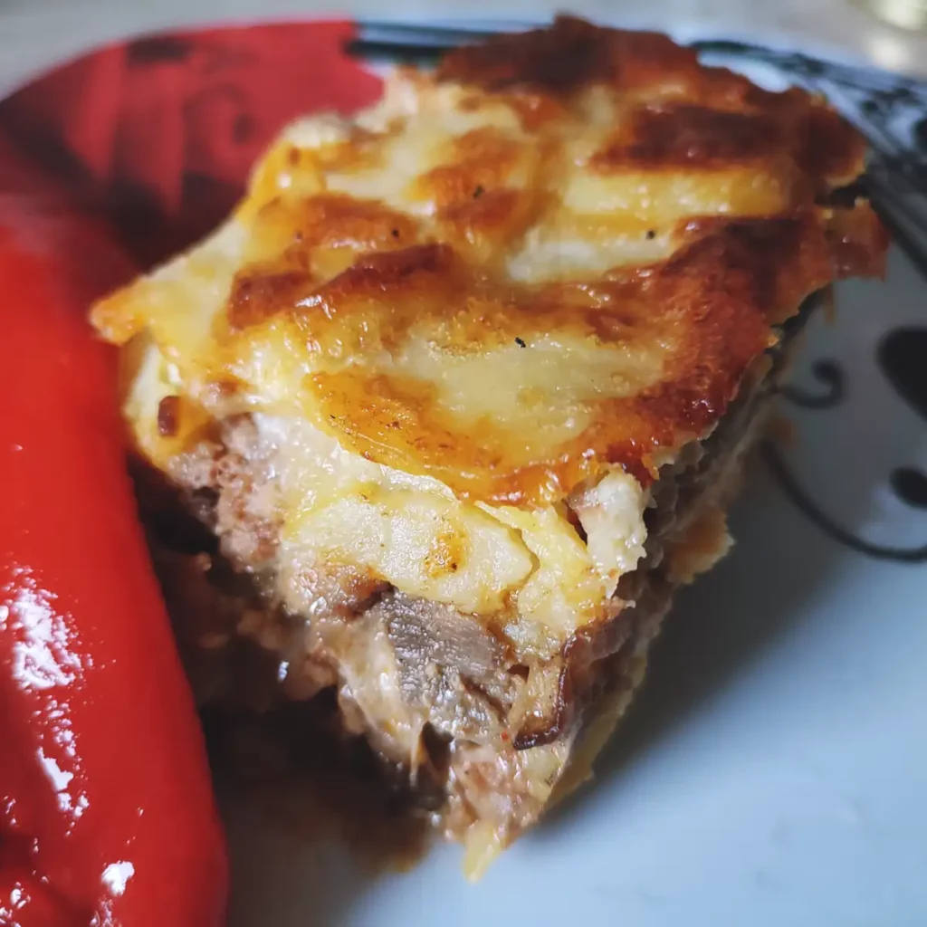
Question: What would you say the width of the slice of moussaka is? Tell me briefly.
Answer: Maybe 90 mm.

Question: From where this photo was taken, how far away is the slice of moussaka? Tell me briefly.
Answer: Roughly 168 mm from the viewpoint.

